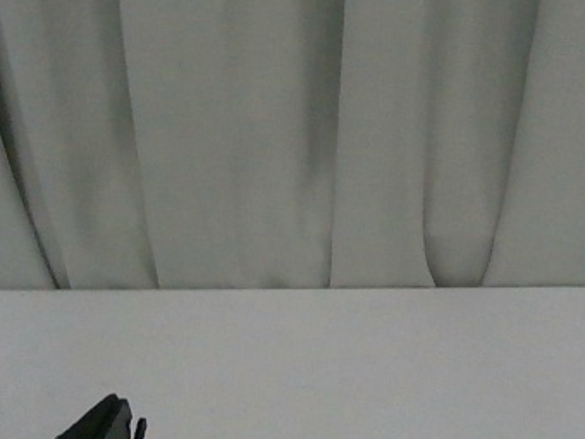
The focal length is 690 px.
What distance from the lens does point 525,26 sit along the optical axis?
0.44 meters

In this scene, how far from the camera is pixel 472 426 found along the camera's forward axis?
0.43 m

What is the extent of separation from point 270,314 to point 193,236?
0.283ft

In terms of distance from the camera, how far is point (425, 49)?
43.9 cm

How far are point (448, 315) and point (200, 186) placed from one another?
0.22m

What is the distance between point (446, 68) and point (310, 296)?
218mm

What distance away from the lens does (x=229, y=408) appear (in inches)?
17.95

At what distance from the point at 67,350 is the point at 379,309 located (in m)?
0.24

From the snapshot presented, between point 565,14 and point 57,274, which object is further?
point 57,274

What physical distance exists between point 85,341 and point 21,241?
0.10m

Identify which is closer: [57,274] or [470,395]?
[470,395]

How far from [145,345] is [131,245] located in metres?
0.08

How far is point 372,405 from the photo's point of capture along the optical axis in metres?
0.45

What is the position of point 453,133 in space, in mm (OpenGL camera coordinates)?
(113, 60, -478)

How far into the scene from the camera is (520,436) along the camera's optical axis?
42.5cm

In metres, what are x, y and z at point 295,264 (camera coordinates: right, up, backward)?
(0.003, -0.036, -0.555)

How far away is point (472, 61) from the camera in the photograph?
0.45 m

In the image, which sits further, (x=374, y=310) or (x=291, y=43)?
(x=374, y=310)

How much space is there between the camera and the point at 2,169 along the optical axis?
1.679 ft

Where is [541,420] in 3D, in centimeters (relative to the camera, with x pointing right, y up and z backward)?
(16.3, -13.2, -43.6)

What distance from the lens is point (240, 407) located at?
45.7cm
